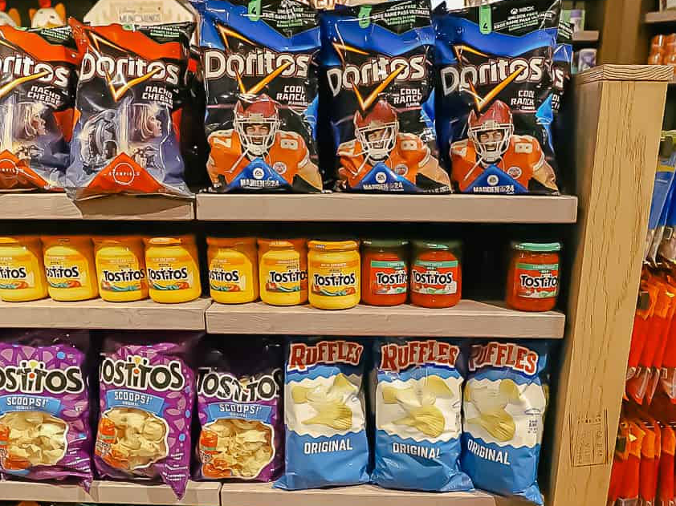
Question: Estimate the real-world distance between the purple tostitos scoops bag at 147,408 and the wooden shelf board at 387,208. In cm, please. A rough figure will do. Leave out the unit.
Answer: 59

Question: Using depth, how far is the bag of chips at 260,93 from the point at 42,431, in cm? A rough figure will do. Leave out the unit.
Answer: 77

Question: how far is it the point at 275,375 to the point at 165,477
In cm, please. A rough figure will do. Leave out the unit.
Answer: 29

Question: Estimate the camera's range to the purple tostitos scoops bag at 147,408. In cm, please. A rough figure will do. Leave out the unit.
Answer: 156

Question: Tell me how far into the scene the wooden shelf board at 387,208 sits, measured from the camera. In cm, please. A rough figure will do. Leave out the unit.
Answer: 142

